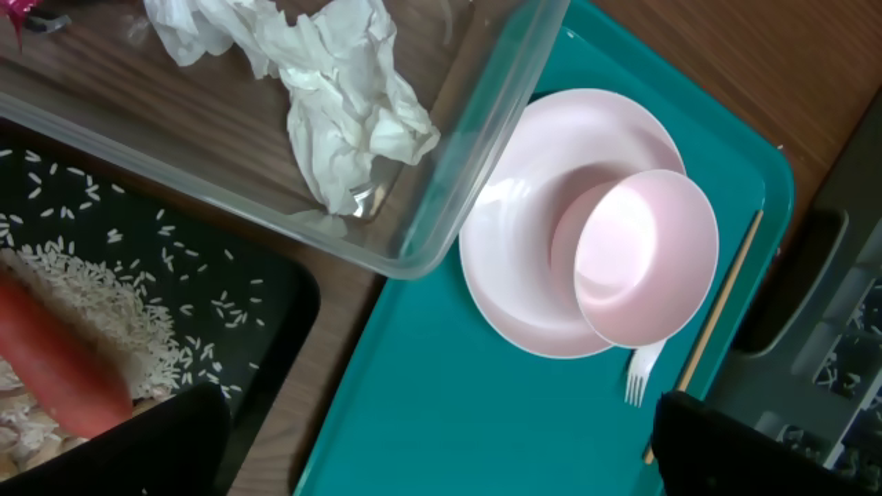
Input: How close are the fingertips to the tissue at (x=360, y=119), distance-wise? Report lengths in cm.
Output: 20.1 cm away.
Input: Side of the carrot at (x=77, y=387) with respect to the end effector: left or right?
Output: That's left.
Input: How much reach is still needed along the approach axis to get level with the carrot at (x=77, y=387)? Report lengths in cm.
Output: Close to 10.0 cm.
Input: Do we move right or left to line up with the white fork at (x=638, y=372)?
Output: Going by the photo, right.
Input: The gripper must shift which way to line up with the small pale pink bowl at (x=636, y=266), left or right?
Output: For the small pale pink bowl at (x=636, y=266), it's right.
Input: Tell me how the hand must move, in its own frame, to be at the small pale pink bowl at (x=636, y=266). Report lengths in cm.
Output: Measured from the fingertips in the tool frame, the small pale pink bowl at (x=636, y=266) lies 15.0 cm right, 9.2 cm down and 23.5 cm forward.
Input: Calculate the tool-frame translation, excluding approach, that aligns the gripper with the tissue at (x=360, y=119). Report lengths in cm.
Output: The in-plane displacement from the gripper axis to the tissue at (x=360, y=119) amounts to 4.7 cm left and 2.6 cm up.
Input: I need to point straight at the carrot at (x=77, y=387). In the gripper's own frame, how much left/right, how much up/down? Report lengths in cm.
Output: To center the carrot at (x=77, y=387) on the tool axis, the gripper moves 18.5 cm left and 9.0 cm down.
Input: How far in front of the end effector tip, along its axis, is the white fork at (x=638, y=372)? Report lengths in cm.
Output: 21.3 cm in the pointing direction.
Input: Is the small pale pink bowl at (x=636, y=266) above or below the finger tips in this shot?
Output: The small pale pink bowl at (x=636, y=266) appears above the finger tips in the shot.
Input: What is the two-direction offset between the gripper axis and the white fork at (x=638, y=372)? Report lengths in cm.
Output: The alignment correction needed for the white fork at (x=638, y=372) in the tool frame is 16.1 cm right and 17.9 cm down.
